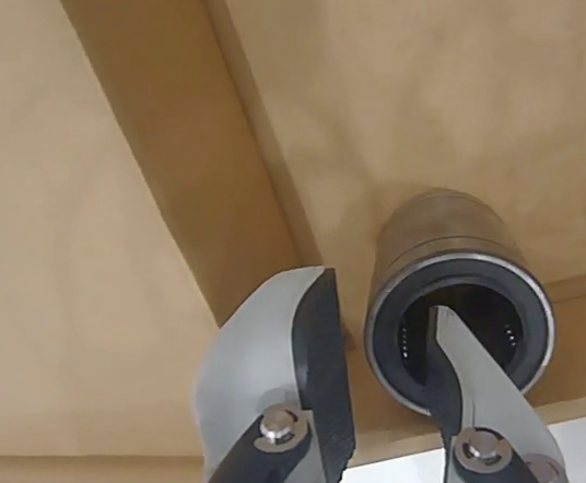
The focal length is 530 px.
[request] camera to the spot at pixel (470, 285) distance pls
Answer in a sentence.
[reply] Measured from the camera, the spot at pixel (470, 285) is 5.2 in away.
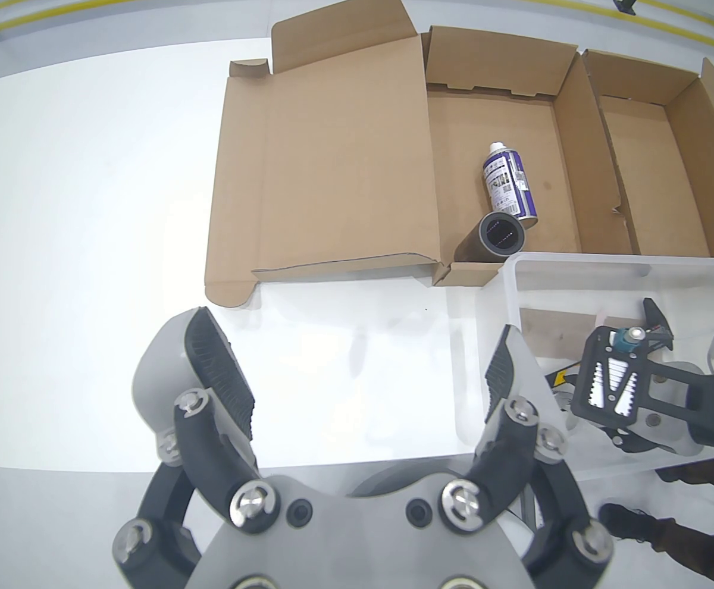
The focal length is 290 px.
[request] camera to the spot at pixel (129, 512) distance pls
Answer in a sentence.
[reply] Measured from the camera, the spot at pixel (129, 512) is 10.8 in away.
